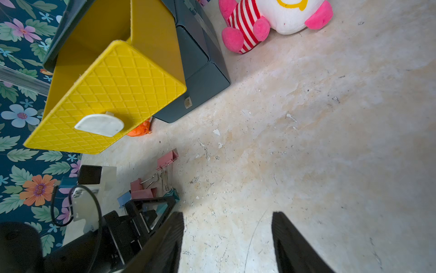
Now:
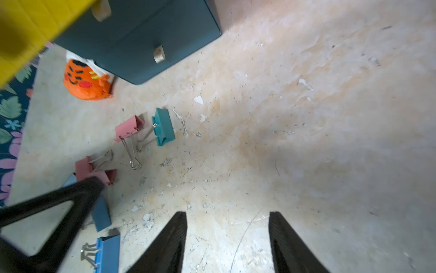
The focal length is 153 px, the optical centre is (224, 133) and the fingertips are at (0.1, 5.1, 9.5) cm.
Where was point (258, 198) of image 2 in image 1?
[263, 203]
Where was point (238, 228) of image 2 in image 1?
[250, 226]
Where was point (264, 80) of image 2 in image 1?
[262, 115]
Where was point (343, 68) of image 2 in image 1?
[315, 105]
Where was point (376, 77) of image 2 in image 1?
[338, 110]
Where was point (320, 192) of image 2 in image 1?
[306, 194]
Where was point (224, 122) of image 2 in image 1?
[236, 147]
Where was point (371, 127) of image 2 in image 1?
[337, 146]
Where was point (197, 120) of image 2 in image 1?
[216, 147]
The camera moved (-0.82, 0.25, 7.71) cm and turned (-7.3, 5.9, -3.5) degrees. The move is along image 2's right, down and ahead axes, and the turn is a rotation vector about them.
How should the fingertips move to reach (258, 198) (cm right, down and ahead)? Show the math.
Match in image 1: (263, 203)
Lens distortion: small, but non-square pixels can throw off triangulation
Depth by eye: about 16.9 cm
Right of the camera: about 3.7 cm
Down from the camera: about 6.8 cm
Offset = (right, down, depth) - fingertips = (3.7, 6.8, 16.9) - (0.1, 5.1, 9.5) = (3.6, 1.7, 7.4) cm
Between the fingers? no
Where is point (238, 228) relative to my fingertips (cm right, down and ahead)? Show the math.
Match in image 1: (250, 226)
Lens distortion: small
With the camera's turn undone = (250, 226) rotated by (7.3, -5.9, 3.5) degrees = (228, 201)
Shift in y = 201 - 228 = -27 px
Pixels from centre = 201 - 133 = 68 px
Depth = (focal length * move down - pixels from centre * move ahead) / shift = (153 * 0.25 - 68 * 7.71) / (-27) = (38.25 - 524.28) / (-27) = -486.03 / (-27) = 18.0 cm
Right of the camera: about 1.6 cm
Down from the camera: about 10.5 cm
Offset = (right, down, depth) - fingertips = (1.6, 10.5, 18.0) - (0.1, 5.1, 9.5) = (1.5, 5.4, 8.5) cm
Between the fingers? no
